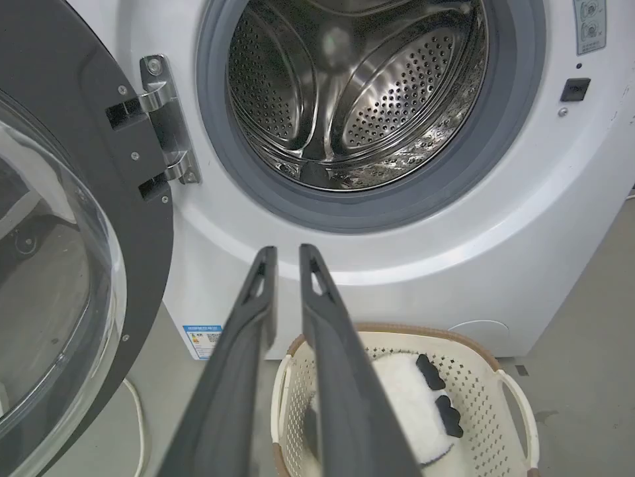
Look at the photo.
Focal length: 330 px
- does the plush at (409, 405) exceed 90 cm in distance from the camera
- no
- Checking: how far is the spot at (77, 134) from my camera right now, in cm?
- 23.4 cm
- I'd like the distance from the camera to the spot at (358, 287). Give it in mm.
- 473 mm
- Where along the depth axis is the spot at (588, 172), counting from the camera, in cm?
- 36.2 cm
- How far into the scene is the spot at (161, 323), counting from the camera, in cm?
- 68.8 cm
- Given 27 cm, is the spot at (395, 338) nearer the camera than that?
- no
